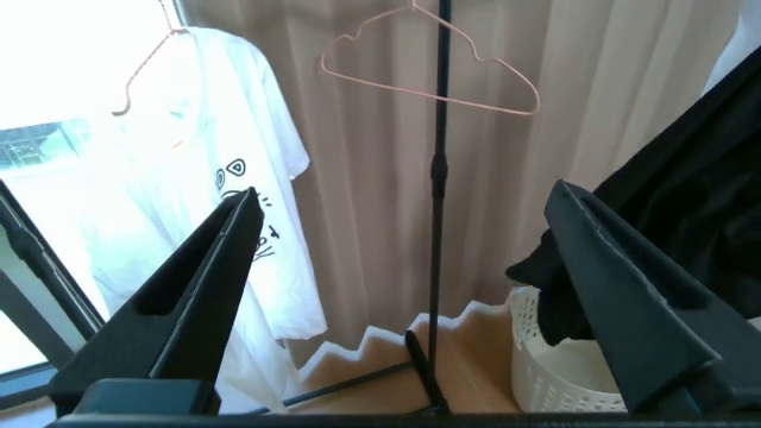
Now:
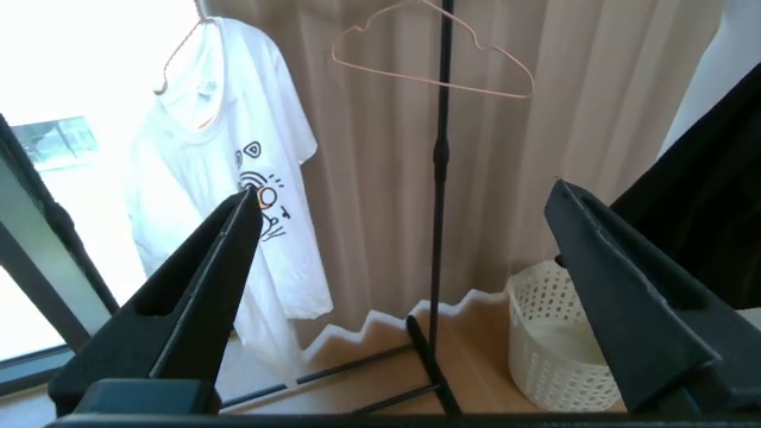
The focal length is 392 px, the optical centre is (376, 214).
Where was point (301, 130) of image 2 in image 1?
[291, 144]
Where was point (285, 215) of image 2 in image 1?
[274, 235]
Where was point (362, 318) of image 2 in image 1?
[359, 334]
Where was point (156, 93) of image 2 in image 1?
[115, 114]
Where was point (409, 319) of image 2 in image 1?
[408, 334]
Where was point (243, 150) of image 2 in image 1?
[225, 168]
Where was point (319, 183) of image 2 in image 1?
[311, 199]
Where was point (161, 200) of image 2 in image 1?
[124, 232]
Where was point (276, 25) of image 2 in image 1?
[262, 31]
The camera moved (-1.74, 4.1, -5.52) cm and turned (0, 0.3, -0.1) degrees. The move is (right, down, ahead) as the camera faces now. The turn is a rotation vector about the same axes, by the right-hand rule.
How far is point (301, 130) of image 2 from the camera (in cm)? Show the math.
Match in image 1: (291, 144)
Lens distortion: small
Corrected for the turn = (291, 144) rotated by (0, -0.3, 0.1) degrees = (289, 144)
Parallax in y = 144 - 130 = 14 px
Pixels from centre = 144 - 214 = -70 px
Depth = (focal length * move down - pixels from centre * move ahead) / parallax = (392 * 4.1 - (-70) * (-5.52)) / 14 = (1607.2 - 386.4) / 14 = 1220.8 / 14 = 87.2 cm
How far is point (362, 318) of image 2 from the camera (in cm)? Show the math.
Match in image 1: (359, 334)
Lens distortion: small
Corrected for the turn = (359, 334) rotated by (0, -0.3, 0.1) degrees = (357, 334)
Parallax in y = 334 - 318 = 16 px
Pixels from centre = 334 - 214 = 120 px
Depth = (focal length * move down - pixels from centre * move ahead) / parallax = (392 * 4.1 - 120 * (-5.52)) / 16 = (1607.2 - (-662.4)) / 16 = 2269.6 / 16 = 141.8 cm
